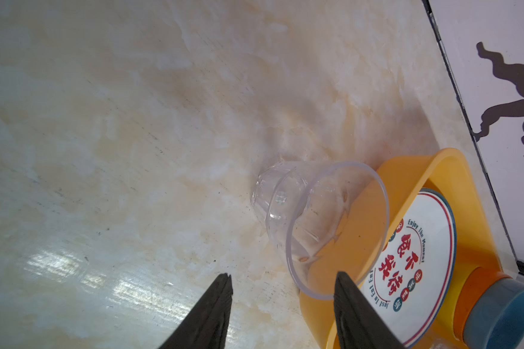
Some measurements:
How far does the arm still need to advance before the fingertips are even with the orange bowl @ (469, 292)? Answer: Looks like 111mm.
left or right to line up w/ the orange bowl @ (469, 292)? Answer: Should be right.
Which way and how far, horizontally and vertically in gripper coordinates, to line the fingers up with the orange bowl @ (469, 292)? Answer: Move the gripper 262mm to the right and 174mm down.
